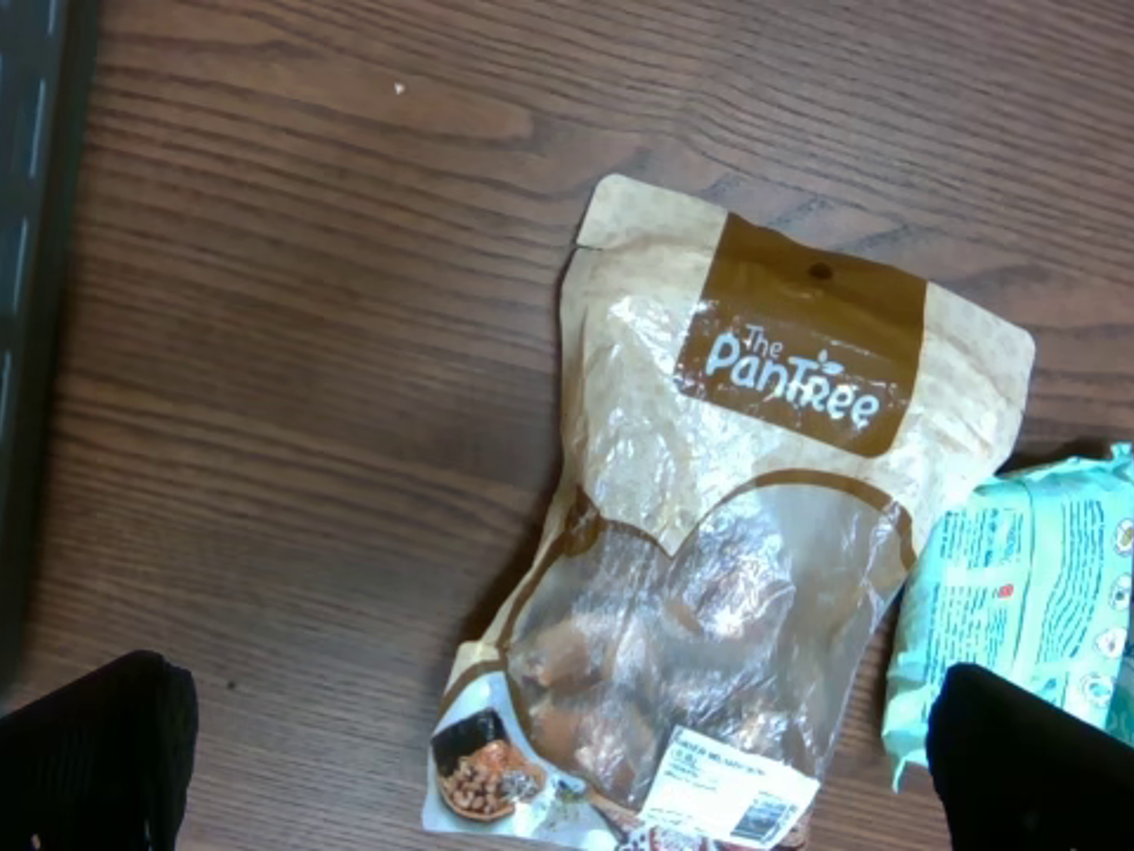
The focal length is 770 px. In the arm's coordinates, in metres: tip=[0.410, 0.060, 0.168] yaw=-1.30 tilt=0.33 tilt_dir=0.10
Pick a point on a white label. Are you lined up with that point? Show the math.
White label: at (731, 795)
Going straight down, the gripper lands at: (520, 459)
Offset right in the picture ≈ 0.069 m
Offset up in the picture ≈ -0.104 m
Picture right, in the arm's axes = (cos(yaw), sin(yaw)) = (cos(-1.30), sin(-1.30)) = (0.267, -0.964)
Picture up, in the arm's axes = (-sin(yaw), cos(yaw)) = (0.964, 0.267)
Move = offset right × picture right + offset up × picture up = 0.069 × (0.267, -0.964) + (-0.104) × (0.964, 0.267) = (-0.082, -0.094) m
Target = tip + move = (0.410, 0.060) + (-0.082, -0.094) = (0.328, -0.034) m
Distance to move = √((-0.082)² + (-0.094)²) = 0.125 m
Lined up (within 0.02 m)? 0.125 ≥ 0.02, so no
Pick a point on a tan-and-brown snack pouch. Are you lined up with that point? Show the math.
Tan-and-brown snack pouch: at (794, 388)
Going straight down, the gripper lands at: (520, 459)
Offset right in the picture ≈ 0.082 m
Offset up in the picture ≈ 0.028 m
Picture right, in the arm's axes = (cos(yaw), sin(yaw)) = (cos(-1.30), sin(-1.30)) = (0.267, -0.964)
Picture up, in the arm's axes = (-sin(yaw), cos(yaw)) = (0.964, 0.267)
Move = offset right × picture right + offset up × picture up = 0.082 × (0.267, -0.964) + 0.028 × (0.964, 0.267) = (0.049, -0.072) m
Target = tip + move = (0.410, 0.060) + (0.049, -0.072) = (0.459, -0.012) m
Distance to move = √(0.049² + (-0.072)²) = 0.087 m
Lined up (within 0.02 m)? 0.087 ≥ 0.02, so no
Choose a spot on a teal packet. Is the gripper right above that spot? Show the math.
Teal packet: at (1019, 582)
Going straight down, the gripper lands at: (520, 459)
Offset right in the picture ≈ 0.165 m
Offset up in the picture ≈ -0.037 m
Picture right, in the arm's axes = (cos(yaw), sin(yaw)) = (cos(-1.30), sin(-1.30)) = (0.267, -0.964)
Picture up, in the arm's axes = (-sin(yaw), cos(yaw)) = (0.964, 0.267)
Move = offset right × picture right + offset up × picture up = 0.165 × (0.267, -0.964) + (-0.037) × (0.964, 0.267) = (0.008, -0.169) m
Target = tip + move = (0.410, 0.060) + (0.008, -0.169) = (0.418, -0.109) m
Distance to move = √(0.008² + (-0.169)²) = 0.169 m
Lined up (within 0.02 m)? 0.169 ≥ 0.02, so no
